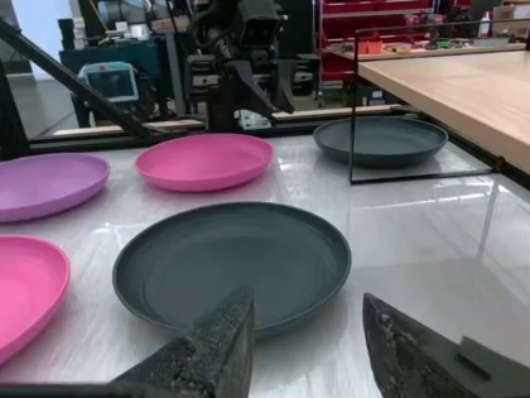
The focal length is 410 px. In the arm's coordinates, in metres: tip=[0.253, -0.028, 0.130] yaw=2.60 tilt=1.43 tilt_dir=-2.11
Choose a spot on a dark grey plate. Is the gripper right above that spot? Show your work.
Dark grey plate: at (263, 245)
Spot straight below the gripper: below the image
Gap right in the image: about -0.018 m
Gap up in the image: about 0.245 m
Image right, in the arm's axes = (cos(yaw), sin(yaw)) = (cos(2.60), sin(2.60)) = (-0.857, 0.516)
Image up, in the arm's axes = (-sin(yaw), cos(yaw)) = (-0.516, -0.857)
Move = gap right * image right + gap up * image up = -0.018 * (-0.857, 0.516) + 0.245 * (-0.516, -0.857) = (-0.111, -0.219) m
New position = tip + move = (0.253, -0.028) + (-0.111, -0.219) = (0.142, -0.247) m
Distance to move = sqrt((-0.111)^2 + (-0.219)^2) = 0.246 m
Lined up (within 0.02 m)? 0.246 >= 0.02, so no
